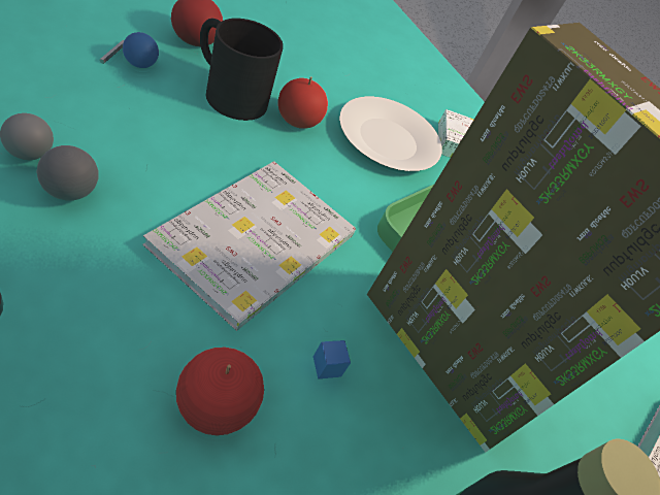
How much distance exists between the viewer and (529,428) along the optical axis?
1.680 feet

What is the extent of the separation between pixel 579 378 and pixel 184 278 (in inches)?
13.24

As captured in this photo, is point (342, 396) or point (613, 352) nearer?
point (613, 352)

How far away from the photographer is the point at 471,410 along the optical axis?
1.575ft

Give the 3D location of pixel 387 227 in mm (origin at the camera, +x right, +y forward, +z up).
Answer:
(62, 596, 22)

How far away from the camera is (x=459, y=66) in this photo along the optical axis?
90.40 inches

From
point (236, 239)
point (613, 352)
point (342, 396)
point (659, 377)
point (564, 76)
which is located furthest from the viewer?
point (659, 377)

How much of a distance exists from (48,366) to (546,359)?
1.215ft

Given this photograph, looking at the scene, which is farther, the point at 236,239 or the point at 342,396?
the point at 236,239

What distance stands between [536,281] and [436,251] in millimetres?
94

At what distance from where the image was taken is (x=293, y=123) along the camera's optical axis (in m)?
0.67

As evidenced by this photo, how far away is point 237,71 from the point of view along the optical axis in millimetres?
614

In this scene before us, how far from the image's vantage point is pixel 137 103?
2.066 ft

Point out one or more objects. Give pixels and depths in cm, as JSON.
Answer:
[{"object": "box", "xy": [568, 232], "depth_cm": 35.4}, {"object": "ball", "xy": [67, 172], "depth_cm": 48.7}, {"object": "book", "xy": [250, 242], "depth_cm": 53.5}, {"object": "mug", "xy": [239, 72], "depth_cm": 61.5}]

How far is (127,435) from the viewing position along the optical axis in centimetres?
40.9

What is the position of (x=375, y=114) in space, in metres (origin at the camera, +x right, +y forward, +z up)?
(0.063, 0.745, 0.180)

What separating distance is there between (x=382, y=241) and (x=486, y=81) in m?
1.68

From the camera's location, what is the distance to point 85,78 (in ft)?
2.06
